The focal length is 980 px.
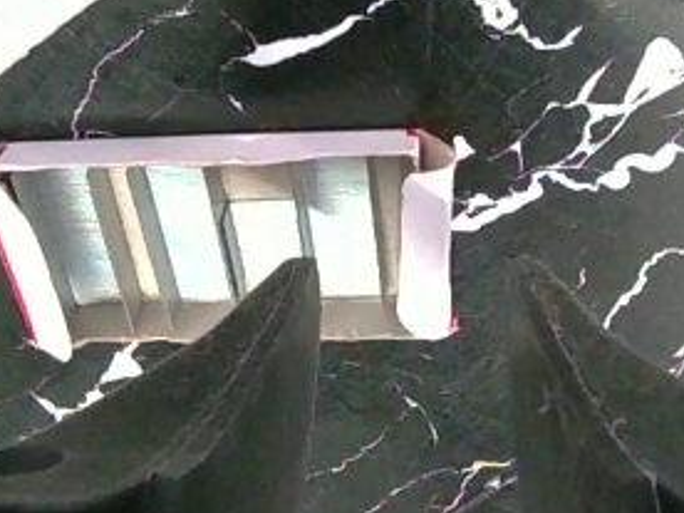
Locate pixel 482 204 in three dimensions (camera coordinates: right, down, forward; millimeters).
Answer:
(24, -9, 165)

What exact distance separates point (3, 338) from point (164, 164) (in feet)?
0.197

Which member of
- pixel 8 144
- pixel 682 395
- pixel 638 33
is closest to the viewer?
pixel 682 395

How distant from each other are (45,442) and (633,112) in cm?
10.4

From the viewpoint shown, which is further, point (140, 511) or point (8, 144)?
point (8, 144)

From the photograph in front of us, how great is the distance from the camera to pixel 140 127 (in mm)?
159

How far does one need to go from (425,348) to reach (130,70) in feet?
0.254

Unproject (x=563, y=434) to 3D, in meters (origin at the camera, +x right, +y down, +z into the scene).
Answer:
(0.021, 0.017, 0.092)

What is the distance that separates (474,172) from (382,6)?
0.113 feet

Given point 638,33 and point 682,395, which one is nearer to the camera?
point 682,395

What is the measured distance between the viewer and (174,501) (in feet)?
0.220

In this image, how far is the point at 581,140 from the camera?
0.508 feet

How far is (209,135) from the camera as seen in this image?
159 millimetres

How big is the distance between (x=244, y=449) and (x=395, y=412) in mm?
116

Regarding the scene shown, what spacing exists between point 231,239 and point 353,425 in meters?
0.056

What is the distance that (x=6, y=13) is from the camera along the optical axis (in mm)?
132

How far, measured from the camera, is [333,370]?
0.641 feet

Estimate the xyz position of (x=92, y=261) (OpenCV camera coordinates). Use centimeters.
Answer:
(-4.3, 0.0, 17.5)

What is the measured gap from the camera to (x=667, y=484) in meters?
0.066

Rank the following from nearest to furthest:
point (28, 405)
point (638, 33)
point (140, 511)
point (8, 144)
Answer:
point (140, 511) < point (638, 33) < point (8, 144) < point (28, 405)

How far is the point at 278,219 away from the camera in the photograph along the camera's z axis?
167mm

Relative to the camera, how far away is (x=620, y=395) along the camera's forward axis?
91mm

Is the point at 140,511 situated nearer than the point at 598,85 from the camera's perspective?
Yes
